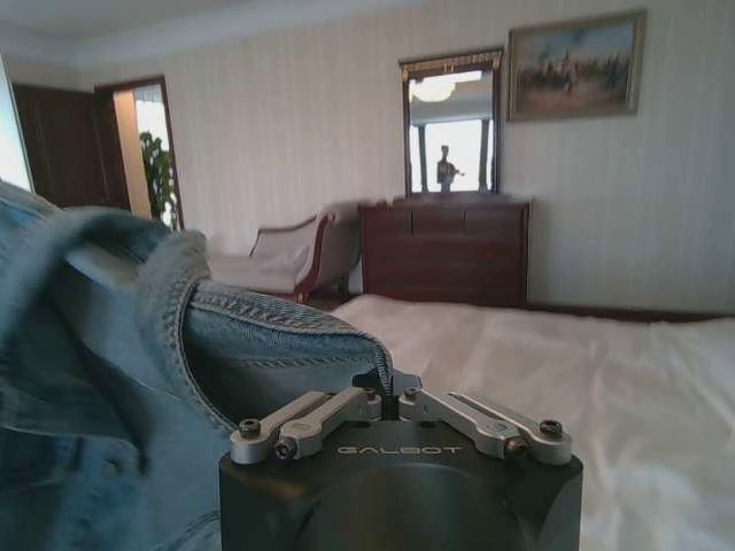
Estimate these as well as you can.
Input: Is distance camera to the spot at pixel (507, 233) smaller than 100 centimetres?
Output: No
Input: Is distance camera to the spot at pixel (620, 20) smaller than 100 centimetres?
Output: No
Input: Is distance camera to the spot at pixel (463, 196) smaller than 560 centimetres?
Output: Yes
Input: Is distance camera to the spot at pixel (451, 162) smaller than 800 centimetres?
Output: Yes
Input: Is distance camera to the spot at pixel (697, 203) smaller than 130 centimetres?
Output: No
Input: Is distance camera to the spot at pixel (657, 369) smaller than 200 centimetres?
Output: Yes
